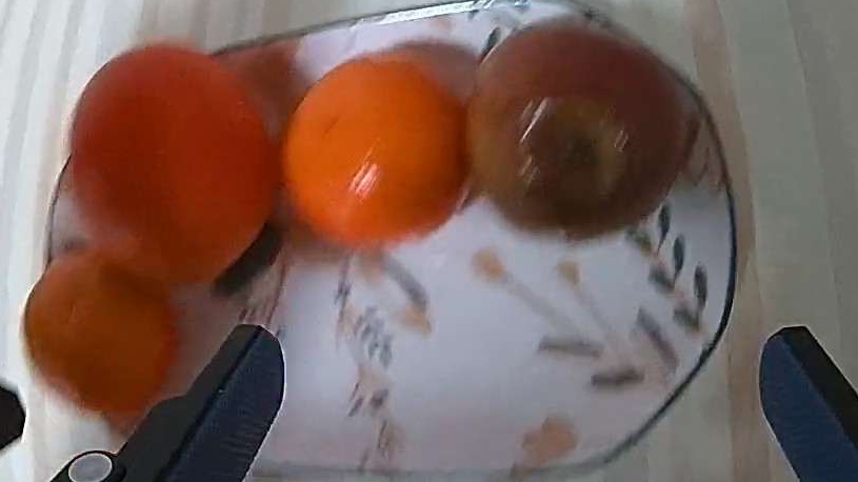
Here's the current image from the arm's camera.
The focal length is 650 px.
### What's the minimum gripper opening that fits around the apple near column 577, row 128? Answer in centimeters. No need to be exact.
6 cm

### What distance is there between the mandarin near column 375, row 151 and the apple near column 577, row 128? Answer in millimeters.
61 mm

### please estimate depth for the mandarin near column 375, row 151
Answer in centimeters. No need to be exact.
19 cm

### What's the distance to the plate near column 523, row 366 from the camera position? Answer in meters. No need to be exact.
0.21 m

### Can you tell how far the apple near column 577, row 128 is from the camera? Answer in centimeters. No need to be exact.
16 cm

